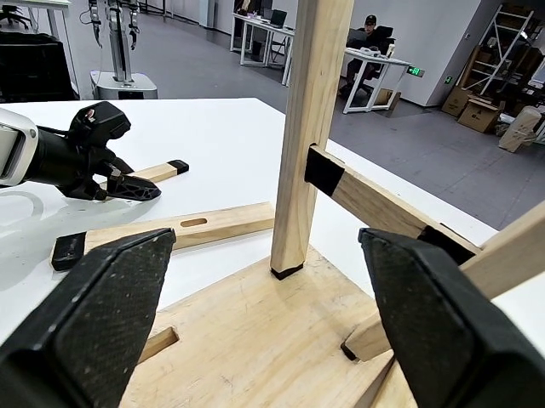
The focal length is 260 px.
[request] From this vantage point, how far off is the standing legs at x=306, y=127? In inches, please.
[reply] 7.6
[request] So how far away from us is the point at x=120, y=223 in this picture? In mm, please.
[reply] 313
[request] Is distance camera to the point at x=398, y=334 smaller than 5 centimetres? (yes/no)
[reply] No
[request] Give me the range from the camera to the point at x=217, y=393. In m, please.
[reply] 0.176
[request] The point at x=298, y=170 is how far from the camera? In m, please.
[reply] 0.208
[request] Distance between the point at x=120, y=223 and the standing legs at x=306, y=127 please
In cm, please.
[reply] 25.0
